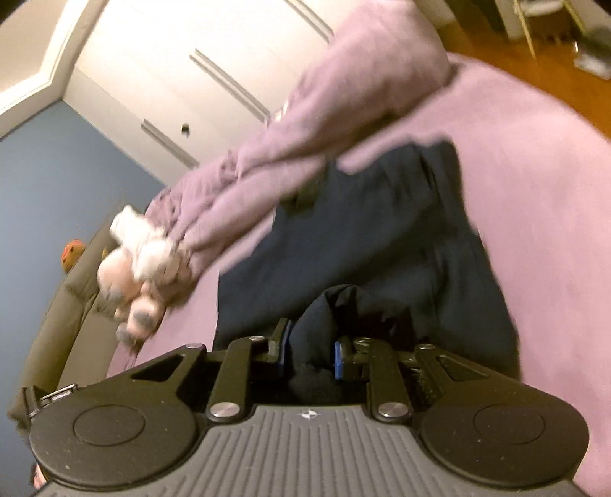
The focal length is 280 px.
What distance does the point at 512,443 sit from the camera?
0.04 meters

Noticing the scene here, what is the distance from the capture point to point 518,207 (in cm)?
23.9

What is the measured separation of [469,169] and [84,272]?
189.8cm

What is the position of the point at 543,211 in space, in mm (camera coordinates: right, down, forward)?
(235, -47, 211)

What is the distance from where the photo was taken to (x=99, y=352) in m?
1.22

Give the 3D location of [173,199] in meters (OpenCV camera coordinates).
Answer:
(-0.678, -0.294, 1.308)

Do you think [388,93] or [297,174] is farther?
[297,174]

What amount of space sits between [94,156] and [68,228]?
773 millimetres

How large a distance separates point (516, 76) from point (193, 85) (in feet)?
7.39

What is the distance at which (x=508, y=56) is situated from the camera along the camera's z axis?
116.0 centimetres

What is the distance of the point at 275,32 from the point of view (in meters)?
1.54

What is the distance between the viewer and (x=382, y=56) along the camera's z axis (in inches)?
18.10

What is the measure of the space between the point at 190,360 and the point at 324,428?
0.05 m

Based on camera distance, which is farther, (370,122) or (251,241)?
(251,241)

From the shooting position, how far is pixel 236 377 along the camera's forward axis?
0.234 ft

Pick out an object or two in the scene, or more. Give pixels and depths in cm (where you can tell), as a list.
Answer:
- wooden floor (535, 76)
- plush toy (141, 260): 88.1 cm
- rolled pink duvet (306, 126): 62.0 cm

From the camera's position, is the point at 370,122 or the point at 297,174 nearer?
the point at 370,122

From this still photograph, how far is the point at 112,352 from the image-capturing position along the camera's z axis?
1.29 metres
